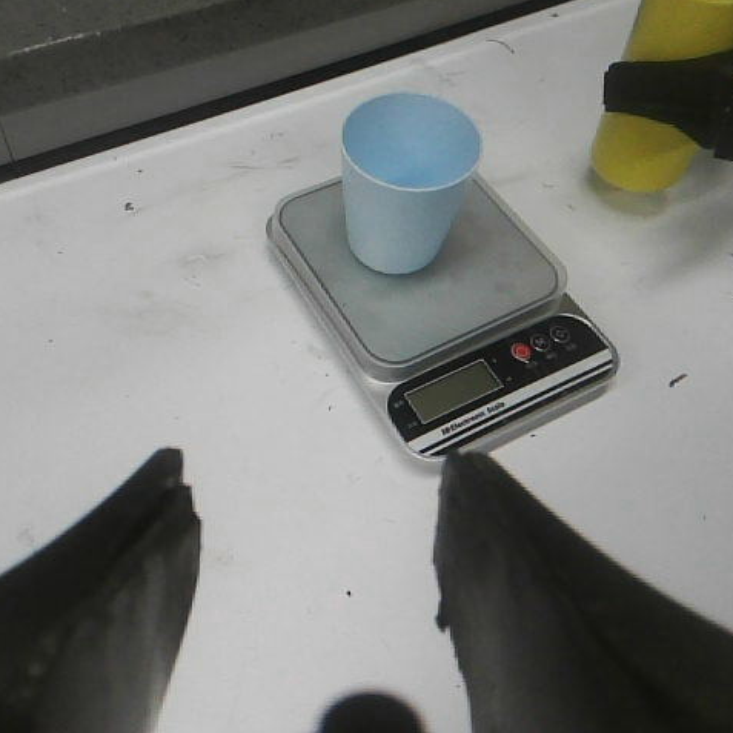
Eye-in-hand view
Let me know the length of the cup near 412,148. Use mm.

98 mm or so.

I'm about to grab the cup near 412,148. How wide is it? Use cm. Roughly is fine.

About 7 cm across.

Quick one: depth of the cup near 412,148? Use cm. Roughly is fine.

Depth: 43 cm.

